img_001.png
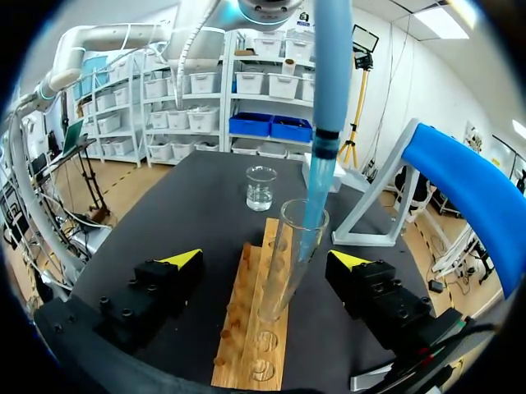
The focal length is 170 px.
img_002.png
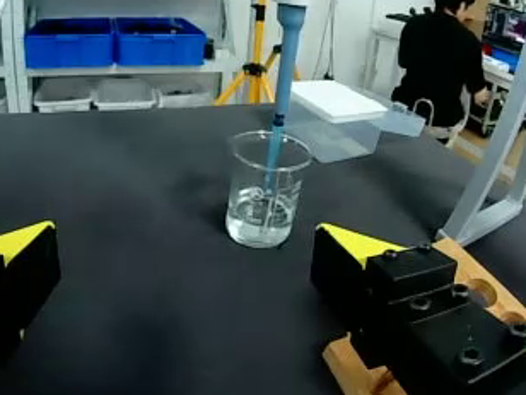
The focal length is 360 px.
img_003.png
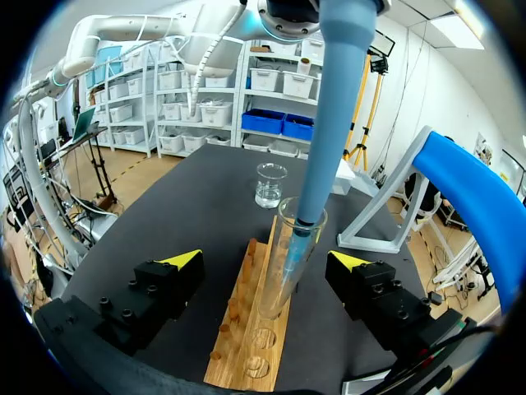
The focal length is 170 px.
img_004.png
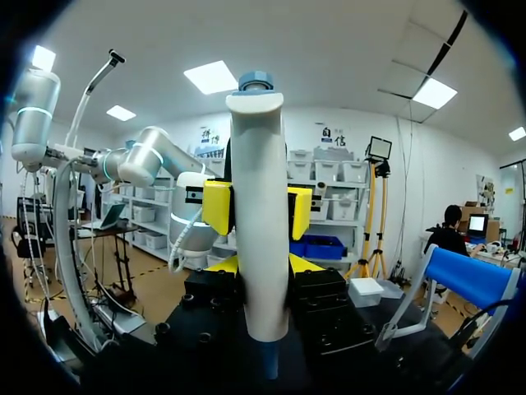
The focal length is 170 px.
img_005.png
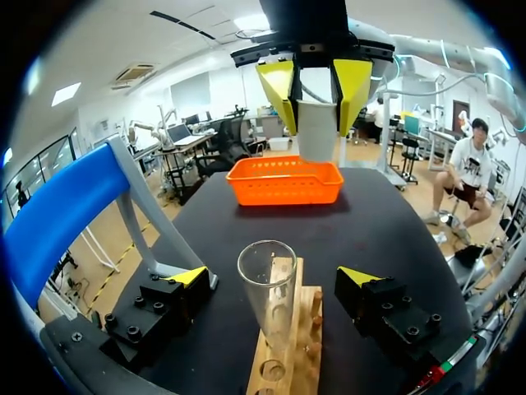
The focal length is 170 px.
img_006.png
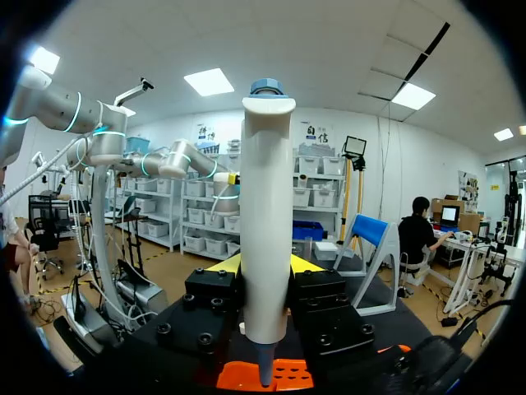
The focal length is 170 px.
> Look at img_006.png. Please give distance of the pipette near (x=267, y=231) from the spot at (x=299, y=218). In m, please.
roughly 2.71 meters
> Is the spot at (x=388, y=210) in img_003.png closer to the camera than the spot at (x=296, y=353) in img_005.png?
no
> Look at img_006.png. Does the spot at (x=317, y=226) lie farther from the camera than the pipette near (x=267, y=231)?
yes
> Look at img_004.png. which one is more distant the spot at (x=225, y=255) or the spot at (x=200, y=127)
the spot at (x=200, y=127)
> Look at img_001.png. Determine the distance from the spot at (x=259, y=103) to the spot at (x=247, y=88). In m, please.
roughly 0.56 meters
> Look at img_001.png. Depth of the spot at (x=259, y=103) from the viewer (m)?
roughly 2.05 meters
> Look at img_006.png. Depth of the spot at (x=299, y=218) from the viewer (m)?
roughly 2.71 meters
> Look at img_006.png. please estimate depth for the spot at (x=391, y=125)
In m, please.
roughly 2.44 meters
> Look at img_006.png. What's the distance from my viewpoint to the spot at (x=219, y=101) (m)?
roughly 2.66 meters
